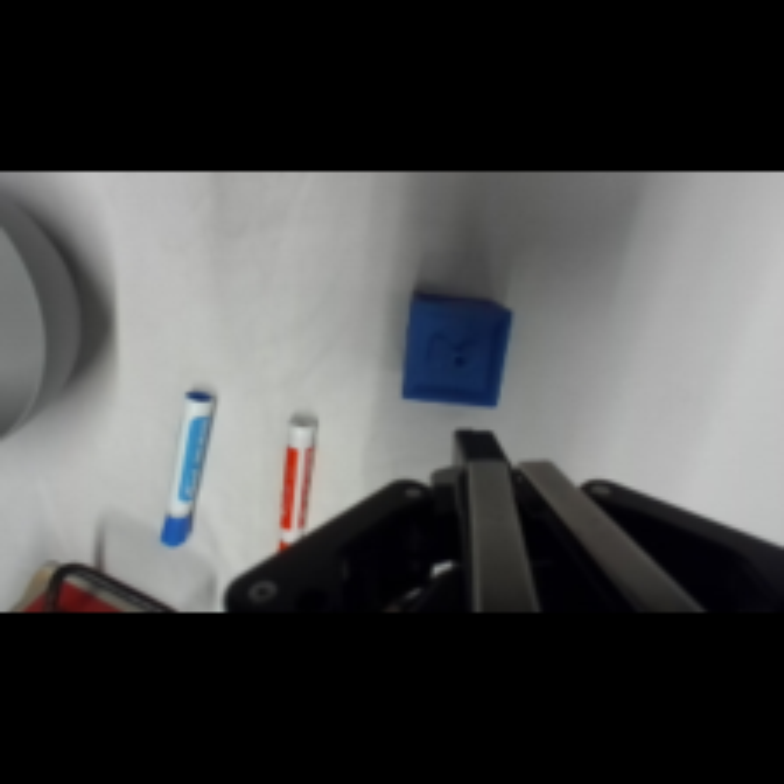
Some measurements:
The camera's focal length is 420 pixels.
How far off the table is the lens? ~0.275 meters.
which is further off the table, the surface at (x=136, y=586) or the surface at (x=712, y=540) The surface at (x=712, y=540).
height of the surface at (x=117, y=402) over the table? ~0.000 meters.
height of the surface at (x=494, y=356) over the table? ~0.051 meters.
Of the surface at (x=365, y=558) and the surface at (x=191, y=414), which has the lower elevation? The surface at (x=191, y=414).
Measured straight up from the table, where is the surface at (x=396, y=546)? ~0.184 meters.
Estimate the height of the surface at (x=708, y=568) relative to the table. ~0.194 meters.
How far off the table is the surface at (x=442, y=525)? ~0.175 meters.
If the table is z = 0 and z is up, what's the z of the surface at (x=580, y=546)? ~0.200 meters.
